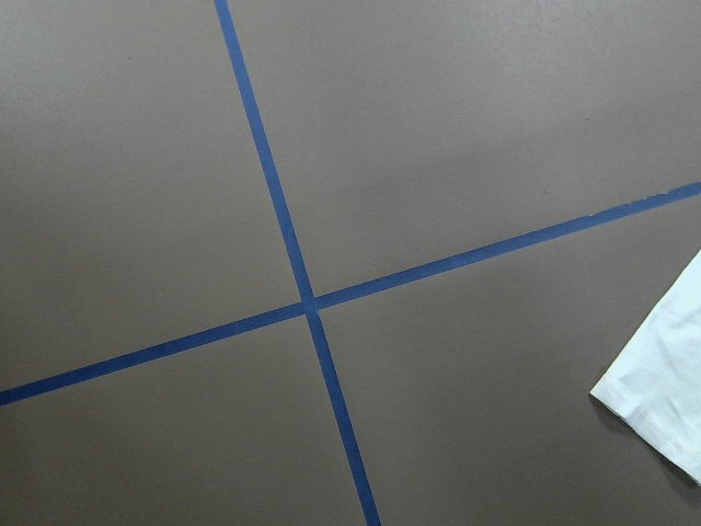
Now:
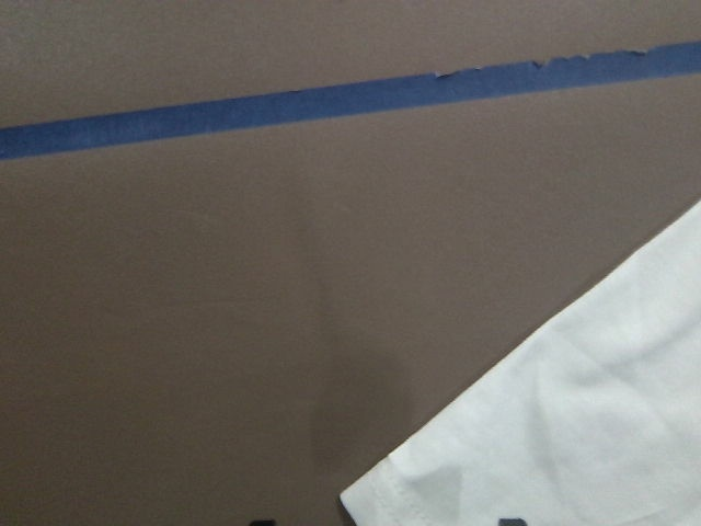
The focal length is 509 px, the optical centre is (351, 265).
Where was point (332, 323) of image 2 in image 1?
[572, 320]
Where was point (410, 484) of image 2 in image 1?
[619, 380]
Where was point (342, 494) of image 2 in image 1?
[591, 391]
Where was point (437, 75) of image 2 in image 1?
[591, 215]
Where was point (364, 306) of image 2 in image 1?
[583, 310]
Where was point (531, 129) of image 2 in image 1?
[632, 230]
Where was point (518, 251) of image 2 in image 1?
[638, 278]
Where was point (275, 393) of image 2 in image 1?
[555, 353]
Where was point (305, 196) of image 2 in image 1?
[550, 270]
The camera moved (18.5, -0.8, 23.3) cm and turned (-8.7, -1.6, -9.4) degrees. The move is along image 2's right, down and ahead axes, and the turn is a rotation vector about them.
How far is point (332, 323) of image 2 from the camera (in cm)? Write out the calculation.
In image 1: (572, 320)
Lens distortion: small
Corrected for the turn = (572, 320) rotated by (8.7, 1.6, 9.4) degrees = (581, 280)
Disparity in x = 581 − 332 = 249 px
Pixels from centre = 581 − 351 = 230 px
Depth = (focal length × move right − pixels from centre × move ahead) / disparity = (509 × 18.5 − 230 × 23.3) / 249 = (9416.5 − 5359) / 249 = 4057.5 / 249 = 16.3 cm
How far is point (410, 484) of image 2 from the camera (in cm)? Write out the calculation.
In image 1: (619, 380)
Lens distortion: small
Corrected for the turn = (619, 380) rotated by (8.7, 1.6, 9.4) degrees = (613, 345)
Disparity in x = 613 − 410 = 203 px
Pixels from centre = 613 − 351 = 262 px
Depth = (focal length × move right − pixels from centre × move ahead) / disparity = (509 × 18.5 − 262 × 23.3) / 203 = (9416.5 − 6104.6) / 203 = 3311.9 / 203 = 16.3 cm
